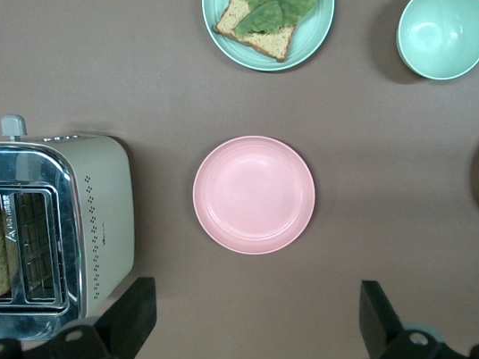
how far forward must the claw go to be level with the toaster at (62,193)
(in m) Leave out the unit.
0.239
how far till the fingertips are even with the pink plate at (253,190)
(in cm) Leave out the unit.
41.6
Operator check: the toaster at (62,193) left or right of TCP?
left
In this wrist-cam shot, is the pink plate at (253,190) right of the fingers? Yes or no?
No
